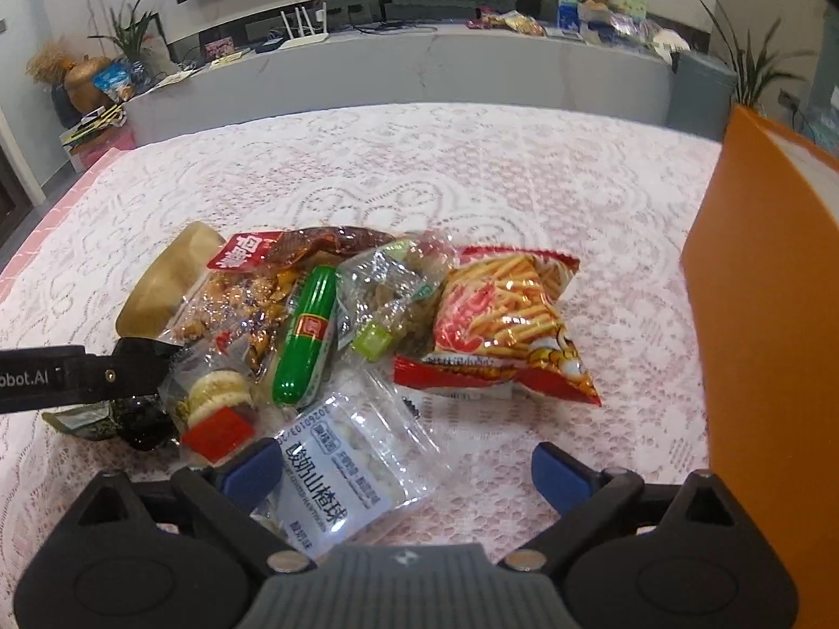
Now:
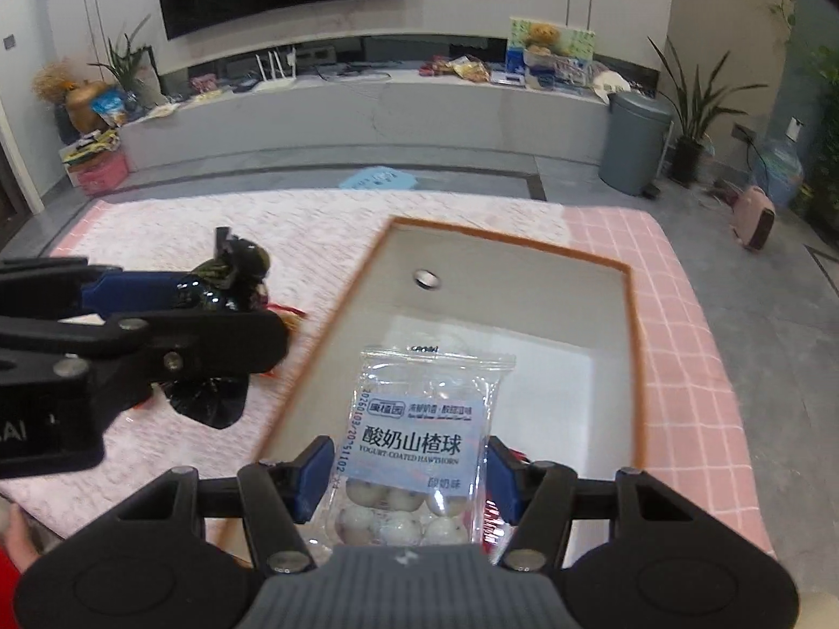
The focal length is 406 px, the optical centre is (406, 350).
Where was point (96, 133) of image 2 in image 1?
[99, 110]
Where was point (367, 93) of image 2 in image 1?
[413, 46]
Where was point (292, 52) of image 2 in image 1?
[322, 8]
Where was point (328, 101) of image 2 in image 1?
[368, 55]
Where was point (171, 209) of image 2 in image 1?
[219, 134]
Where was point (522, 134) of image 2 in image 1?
[584, 92]
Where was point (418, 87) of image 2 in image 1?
[470, 40]
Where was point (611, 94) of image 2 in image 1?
[674, 53]
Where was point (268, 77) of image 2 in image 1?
[295, 34]
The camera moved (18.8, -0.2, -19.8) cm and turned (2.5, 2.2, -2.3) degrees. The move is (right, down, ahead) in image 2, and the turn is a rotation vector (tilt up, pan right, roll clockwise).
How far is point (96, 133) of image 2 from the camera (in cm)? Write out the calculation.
In image 1: (99, 110)
Lens distortion: too large to triangulate
Depth ≈ 147.1 cm
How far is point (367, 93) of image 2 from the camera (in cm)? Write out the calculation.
In image 1: (413, 46)
Lens distortion: too large to triangulate
Depth ≈ 142.9 cm
